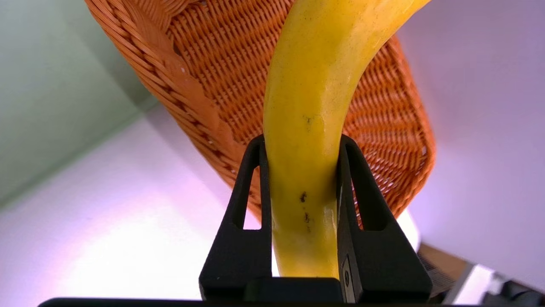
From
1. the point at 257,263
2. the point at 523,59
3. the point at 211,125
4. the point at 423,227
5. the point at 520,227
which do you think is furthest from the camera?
the point at 423,227

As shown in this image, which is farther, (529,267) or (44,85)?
(529,267)

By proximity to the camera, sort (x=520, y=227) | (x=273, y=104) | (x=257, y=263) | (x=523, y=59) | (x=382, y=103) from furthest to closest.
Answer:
(x=520, y=227), (x=382, y=103), (x=523, y=59), (x=273, y=104), (x=257, y=263)

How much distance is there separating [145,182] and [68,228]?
0.07 m

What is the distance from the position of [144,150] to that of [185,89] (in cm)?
9.5

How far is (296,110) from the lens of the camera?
9.6 centimetres

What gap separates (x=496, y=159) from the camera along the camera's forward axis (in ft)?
0.89

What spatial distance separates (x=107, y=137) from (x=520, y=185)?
15.29 inches

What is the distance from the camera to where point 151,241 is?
0.25 meters

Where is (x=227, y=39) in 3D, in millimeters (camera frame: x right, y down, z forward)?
(-44, -106, 254)

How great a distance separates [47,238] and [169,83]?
6.46 inches

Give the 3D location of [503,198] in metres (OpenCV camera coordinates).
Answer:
(0.249, 0.047, 0.298)

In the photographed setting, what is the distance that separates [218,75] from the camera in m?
0.25

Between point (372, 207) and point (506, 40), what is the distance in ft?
0.67

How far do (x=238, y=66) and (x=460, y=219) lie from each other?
345 mm

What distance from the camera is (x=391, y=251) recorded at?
0.07 m

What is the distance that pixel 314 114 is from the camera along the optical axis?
96 millimetres

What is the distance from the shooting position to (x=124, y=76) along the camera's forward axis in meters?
0.23

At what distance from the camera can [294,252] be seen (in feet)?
0.39

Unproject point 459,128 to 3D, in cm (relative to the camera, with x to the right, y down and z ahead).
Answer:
(18.6, -2.7, 27.6)

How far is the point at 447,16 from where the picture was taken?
0.22m

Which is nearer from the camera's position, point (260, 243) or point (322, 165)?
point (260, 243)
